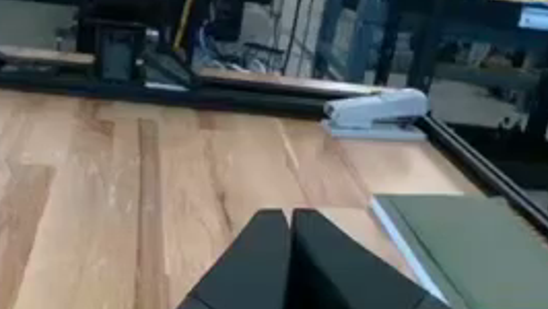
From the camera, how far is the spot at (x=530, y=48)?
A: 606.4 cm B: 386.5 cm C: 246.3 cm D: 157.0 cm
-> C: 246.3 cm
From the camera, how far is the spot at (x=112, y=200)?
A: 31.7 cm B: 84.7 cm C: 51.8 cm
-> C: 51.8 cm
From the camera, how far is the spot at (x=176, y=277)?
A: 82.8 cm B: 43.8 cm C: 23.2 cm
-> B: 43.8 cm
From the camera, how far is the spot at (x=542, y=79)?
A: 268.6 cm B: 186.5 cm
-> A: 268.6 cm
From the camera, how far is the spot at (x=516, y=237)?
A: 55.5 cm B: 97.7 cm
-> A: 55.5 cm
